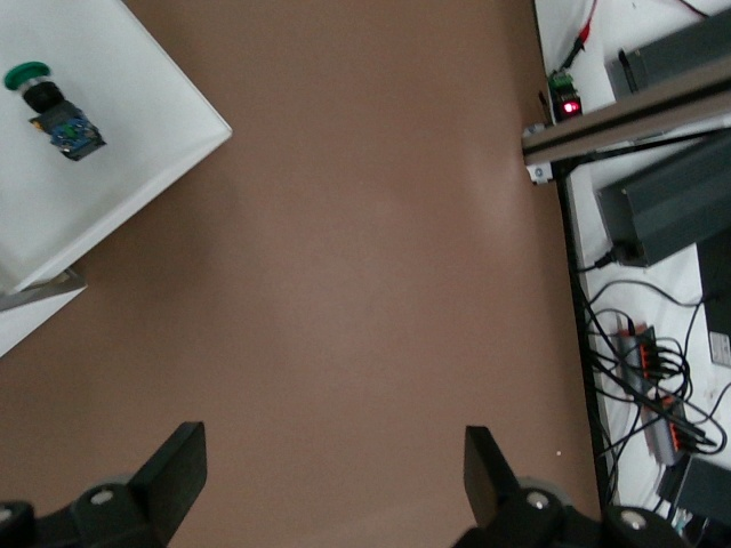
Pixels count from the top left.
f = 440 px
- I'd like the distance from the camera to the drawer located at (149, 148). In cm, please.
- 42.7 cm from the camera.
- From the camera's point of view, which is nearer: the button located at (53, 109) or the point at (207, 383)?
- The button located at (53, 109), by the look of it.
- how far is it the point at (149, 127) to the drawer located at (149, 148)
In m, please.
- About 0.021 m.
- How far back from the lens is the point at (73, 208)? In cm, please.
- About 41.6 cm from the camera.
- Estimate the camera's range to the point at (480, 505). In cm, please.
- 12.7 cm, roughly.
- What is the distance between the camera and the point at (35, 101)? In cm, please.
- It's roughly 37.3 cm from the lens.
